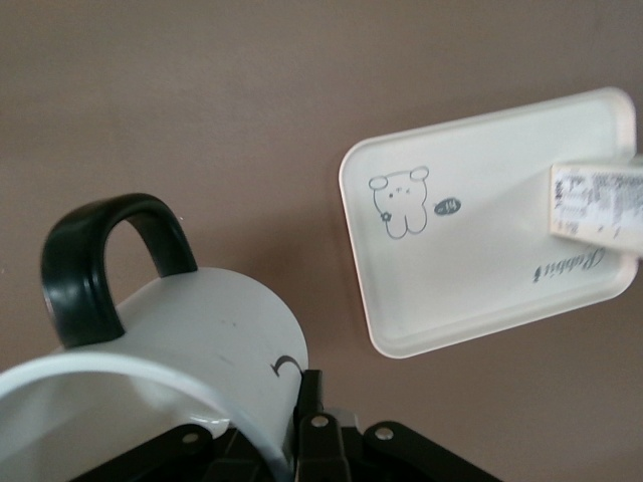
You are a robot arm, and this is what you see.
Prompt: Estimate how far from the lens point (548, 290) is.
Response: 42 centimetres.

Prompt: What's the camera depth reading for point (559, 435)?
Response: 46 centimetres.

Prompt: distance from camera to point (267, 133)?
Response: 34 centimetres.

Prompt: Estimate depth: point (550, 439).
Response: 46 centimetres.

Prompt: Compare point (218, 288) with point (174, 197): which one is closer to the camera?
Response: Point (218, 288).

